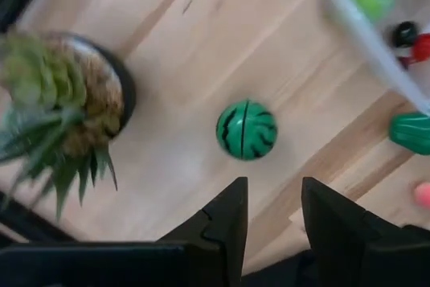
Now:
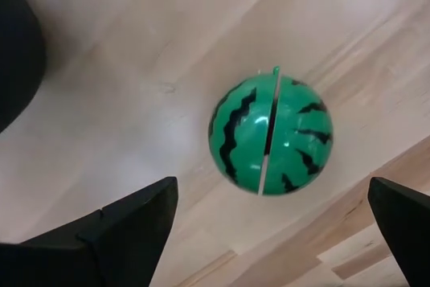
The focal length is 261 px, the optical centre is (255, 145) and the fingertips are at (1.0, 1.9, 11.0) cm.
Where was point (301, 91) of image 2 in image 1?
[258, 107]
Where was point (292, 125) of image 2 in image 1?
[253, 122]
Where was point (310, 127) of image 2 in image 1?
[265, 122]
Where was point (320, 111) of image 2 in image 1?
[267, 115]
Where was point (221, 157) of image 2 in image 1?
[222, 139]
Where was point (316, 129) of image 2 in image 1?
[266, 123]
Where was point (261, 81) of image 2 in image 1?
[239, 104]
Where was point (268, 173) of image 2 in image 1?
[245, 145]
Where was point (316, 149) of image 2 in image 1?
[268, 133]
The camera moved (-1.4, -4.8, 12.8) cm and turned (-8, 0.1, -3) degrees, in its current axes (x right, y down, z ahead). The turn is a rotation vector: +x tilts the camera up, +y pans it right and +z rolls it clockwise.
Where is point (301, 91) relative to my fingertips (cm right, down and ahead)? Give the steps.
Match in image 1: (258, 107)
Lens distortion: small
Corrected for the turn = (258, 107) rotated by (8, -0.1, 3) degrees = (261, 69)
Parallax in x = 261 − 301 = -40 px
Pixels from centre = 261 − 255 = 6 px
Depth = (focal length × move right − pixels from centre × move ahead) ÷ parallax = (261 × (-1.4) − 6 × 12.8) ÷ (-40) = (-365.4 − 76.8) ÷ (-40) = -442.2 ÷ (-40) = 11.1 cm
Right of the camera = (x − centre x) × depth ÷ focal length = (301 − 255) × 11.1 ÷ 261 = 2.0 cm
Down from the camera = (y − centre y) × depth ÷ focal length = (91 − 145) × 11.1 ÷ 261 = -2.3 cm
Offset = (right, down, depth) − fingertips = (2.0, -2.3, 11.1) − (1.0, 1.9, 11.0) = (1.0, -4.2, 0.1) cm
Is that point where the fingertips would close? no
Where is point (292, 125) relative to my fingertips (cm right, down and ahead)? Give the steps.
Match in image 1: (253, 122)
Lens distortion: small
Corrected for the turn = (253, 122) rotated by (8, -0.1, 3) degrees = (255, 84)
Parallax in y = 84 − 125 = -41 px
Pixels from centre = 84 − 145 = -61 px
Depth = (focal length × move down − pixels from centre × move ahead) ÷ parallax = (261 × (-4.8) − (-61) × 12.8) ÷ (-41) = (-1252.8 − (-780.8)) ÷ (-41) = -472 ÷ (-41) = 11.5 cm
Right of the camera = (x − centre x) × depth ÷ focal length = (292 − 255) × 11.5 ÷ 261 = 1.6 cm
Down from the camera = (y − centre y) × depth ÷ focal length = (125 − 145) × 11.5 ÷ 261 = -0.9 cm
Offset = (right, down, depth) − fingertips = (1.6, -0.9, 11.5) − (1.0, 1.9, 11.0) = (0.6, -2.8, 0.5) cm
Is that point where the fingertips would close? no
